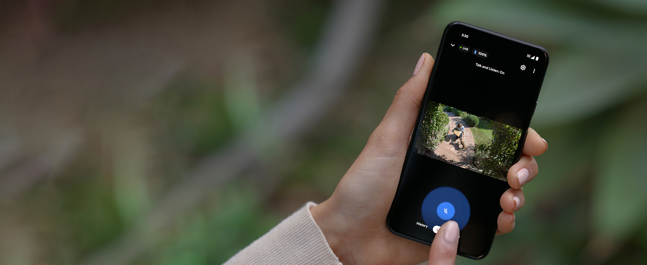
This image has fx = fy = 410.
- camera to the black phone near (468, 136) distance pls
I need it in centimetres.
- Maybe 26.4 cm.
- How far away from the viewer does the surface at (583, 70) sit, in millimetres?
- About 370 mm.
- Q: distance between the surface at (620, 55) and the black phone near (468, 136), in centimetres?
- Straight line: 20.8 cm.
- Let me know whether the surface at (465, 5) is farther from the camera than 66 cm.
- No
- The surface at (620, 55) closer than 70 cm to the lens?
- Yes
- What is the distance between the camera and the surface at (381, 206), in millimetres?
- Looks like 281 mm.
